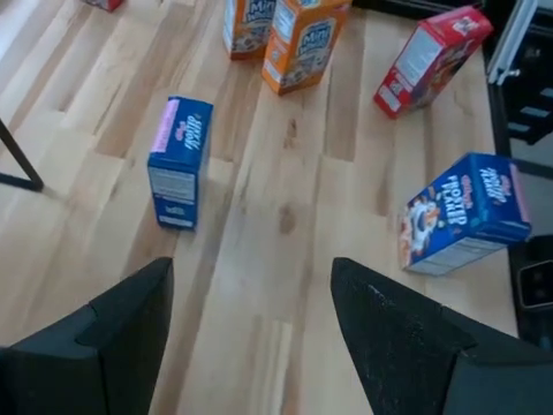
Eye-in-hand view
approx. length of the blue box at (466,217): 4.9 in
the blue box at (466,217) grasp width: 3.3 in
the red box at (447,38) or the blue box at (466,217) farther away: the red box
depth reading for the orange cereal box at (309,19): 15.9 in
